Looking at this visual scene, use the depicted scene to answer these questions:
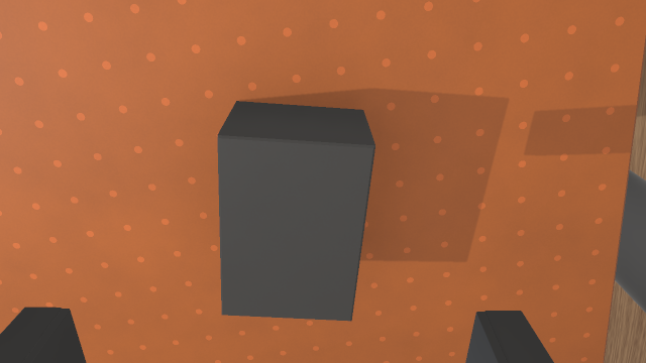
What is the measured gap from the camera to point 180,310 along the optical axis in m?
0.246

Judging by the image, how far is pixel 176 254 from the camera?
0.755 feet

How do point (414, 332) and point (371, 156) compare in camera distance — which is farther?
point (414, 332)

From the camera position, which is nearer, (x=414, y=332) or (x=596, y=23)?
(x=596, y=23)

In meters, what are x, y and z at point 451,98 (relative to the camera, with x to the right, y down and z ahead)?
(0.056, -0.036, 0.198)

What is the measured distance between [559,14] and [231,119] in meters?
0.137

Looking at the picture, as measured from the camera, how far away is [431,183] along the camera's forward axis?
215mm

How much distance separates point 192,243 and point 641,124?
1.182 meters

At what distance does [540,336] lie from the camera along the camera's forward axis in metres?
0.259

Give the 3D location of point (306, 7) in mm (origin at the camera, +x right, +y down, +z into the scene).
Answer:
(-7, -69, 181)

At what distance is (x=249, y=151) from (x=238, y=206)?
22 mm

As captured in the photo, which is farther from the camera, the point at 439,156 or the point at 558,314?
the point at 558,314

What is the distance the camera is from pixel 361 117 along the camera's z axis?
0.617 feet

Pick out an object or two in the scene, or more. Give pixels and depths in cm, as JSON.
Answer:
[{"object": "box", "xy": [292, 209], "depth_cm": 16.9}]

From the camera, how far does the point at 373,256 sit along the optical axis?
23.3 cm

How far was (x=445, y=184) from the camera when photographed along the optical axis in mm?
216

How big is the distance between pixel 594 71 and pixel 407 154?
85mm

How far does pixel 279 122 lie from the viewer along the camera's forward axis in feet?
0.571
